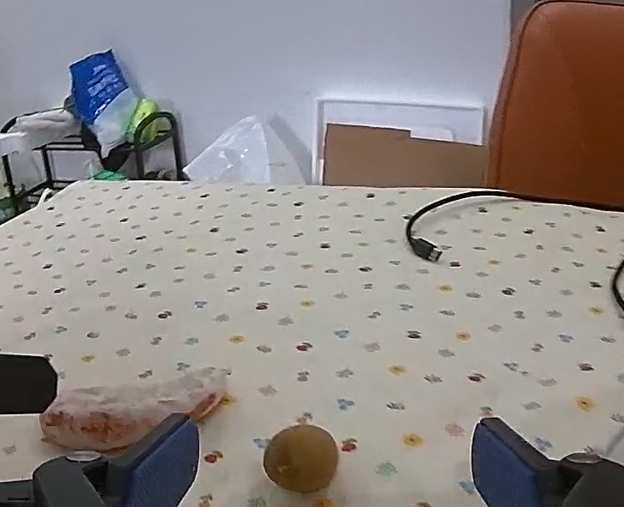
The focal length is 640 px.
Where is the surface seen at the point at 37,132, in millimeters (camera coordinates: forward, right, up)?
(1930, -894, 397)

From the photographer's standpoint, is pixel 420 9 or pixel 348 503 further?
pixel 420 9

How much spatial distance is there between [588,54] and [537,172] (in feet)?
0.467

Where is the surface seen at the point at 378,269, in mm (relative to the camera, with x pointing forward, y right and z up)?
(398, 42, -10)

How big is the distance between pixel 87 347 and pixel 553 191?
38.9cm

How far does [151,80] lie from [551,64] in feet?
5.359

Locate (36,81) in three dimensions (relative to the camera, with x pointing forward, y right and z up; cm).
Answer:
(211.2, -99.6, 62.3)

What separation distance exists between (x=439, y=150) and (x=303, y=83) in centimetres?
44.1

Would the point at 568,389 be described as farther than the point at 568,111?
No

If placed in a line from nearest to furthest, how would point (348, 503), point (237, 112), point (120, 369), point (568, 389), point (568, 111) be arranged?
1. point (348, 503)
2. point (568, 389)
3. point (120, 369)
4. point (568, 111)
5. point (237, 112)

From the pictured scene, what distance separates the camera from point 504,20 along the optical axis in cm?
152.2

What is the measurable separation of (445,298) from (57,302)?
0.240 metres

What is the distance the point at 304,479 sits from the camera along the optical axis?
8.92 inches

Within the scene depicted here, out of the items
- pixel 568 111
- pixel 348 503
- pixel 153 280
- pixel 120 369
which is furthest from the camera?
pixel 568 111

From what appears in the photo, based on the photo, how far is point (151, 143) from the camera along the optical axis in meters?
1.875

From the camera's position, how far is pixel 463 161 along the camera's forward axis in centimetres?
163.1

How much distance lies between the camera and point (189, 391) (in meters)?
0.270

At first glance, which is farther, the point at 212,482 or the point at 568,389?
the point at 568,389

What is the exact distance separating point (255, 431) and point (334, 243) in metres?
0.194

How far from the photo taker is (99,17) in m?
1.916

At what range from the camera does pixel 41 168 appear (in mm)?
2201

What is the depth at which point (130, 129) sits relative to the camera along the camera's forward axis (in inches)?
73.20

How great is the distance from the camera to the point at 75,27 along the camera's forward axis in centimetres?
195.9
